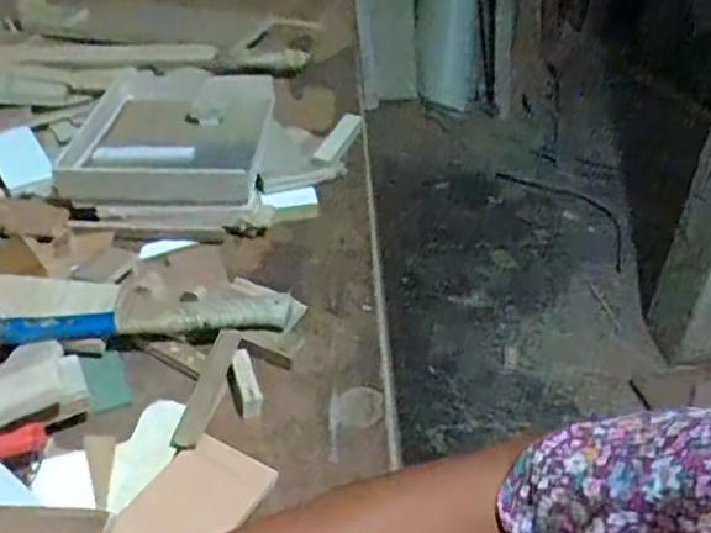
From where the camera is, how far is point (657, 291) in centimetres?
195.0

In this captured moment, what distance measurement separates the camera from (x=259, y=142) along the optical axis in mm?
910

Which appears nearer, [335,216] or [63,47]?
[335,216]

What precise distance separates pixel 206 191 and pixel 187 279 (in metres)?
0.113

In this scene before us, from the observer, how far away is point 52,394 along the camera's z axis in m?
0.541

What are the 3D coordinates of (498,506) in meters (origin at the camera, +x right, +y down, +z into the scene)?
(0.065, 0.109, 0.338)

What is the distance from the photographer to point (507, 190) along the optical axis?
288.4 centimetres

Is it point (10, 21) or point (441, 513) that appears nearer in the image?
point (441, 513)

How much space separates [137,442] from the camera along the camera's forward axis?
0.584 m

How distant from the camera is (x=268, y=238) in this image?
0.826m

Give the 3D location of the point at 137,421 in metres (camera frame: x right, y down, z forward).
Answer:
(-0.178, 0.127, 0.607)

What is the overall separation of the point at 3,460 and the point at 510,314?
1755 mm

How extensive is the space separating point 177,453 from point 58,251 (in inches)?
12.66

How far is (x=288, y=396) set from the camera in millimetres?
636

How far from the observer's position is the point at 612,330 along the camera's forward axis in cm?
212.7

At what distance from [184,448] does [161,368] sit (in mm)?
111

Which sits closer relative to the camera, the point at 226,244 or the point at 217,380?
the point at 217,380

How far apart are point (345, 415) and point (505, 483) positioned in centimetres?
28.8

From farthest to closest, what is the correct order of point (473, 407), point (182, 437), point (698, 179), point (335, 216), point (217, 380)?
point (473, 407)
point (698, 179)
point (335, 216)
point (217, 380)
point (182, 437)

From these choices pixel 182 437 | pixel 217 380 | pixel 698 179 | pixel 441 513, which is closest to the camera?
pixel 441 513

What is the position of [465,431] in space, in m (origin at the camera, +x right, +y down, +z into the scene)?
(0.281, 0.418, 1.884)

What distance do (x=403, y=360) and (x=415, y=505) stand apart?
178.6 cm

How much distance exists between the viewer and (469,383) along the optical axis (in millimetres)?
1875
